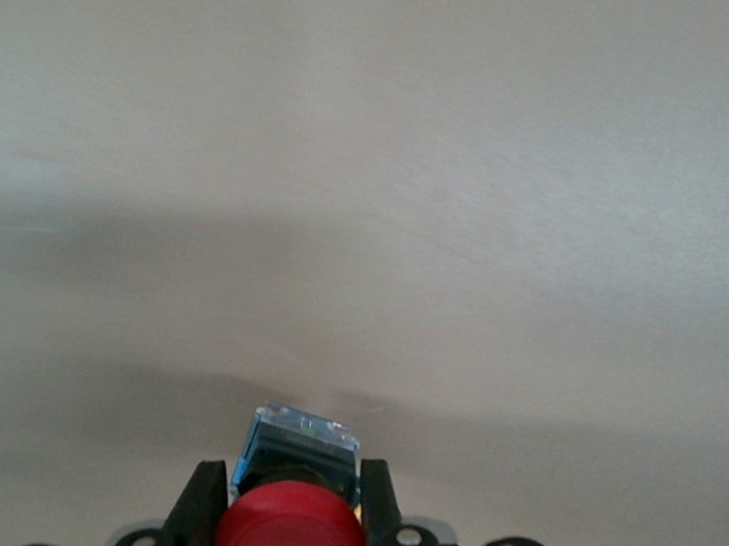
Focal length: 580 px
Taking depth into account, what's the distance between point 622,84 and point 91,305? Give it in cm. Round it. 24
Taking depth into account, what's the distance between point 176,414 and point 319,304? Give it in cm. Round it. 8
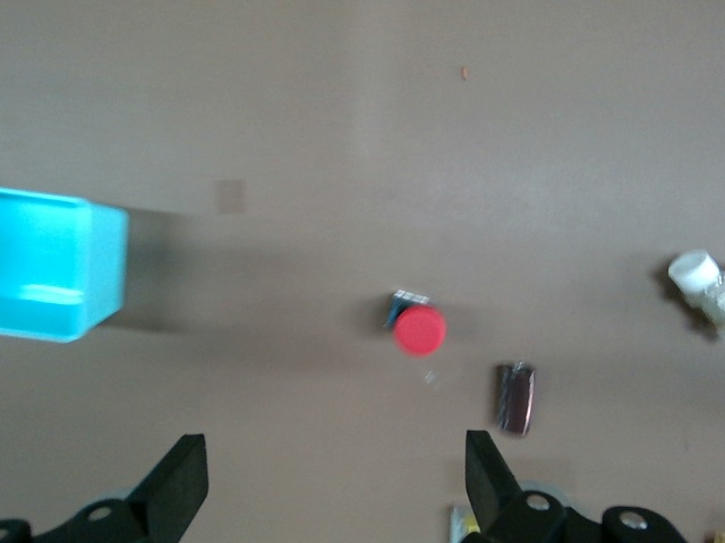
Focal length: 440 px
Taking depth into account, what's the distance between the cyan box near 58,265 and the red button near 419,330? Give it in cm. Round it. 32
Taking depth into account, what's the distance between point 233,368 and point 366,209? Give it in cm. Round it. 19
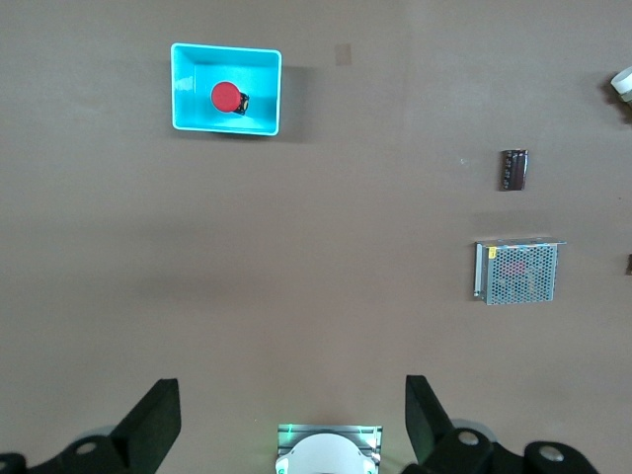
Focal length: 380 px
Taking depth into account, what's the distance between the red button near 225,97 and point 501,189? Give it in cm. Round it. 44
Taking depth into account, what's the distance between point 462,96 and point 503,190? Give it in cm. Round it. 16
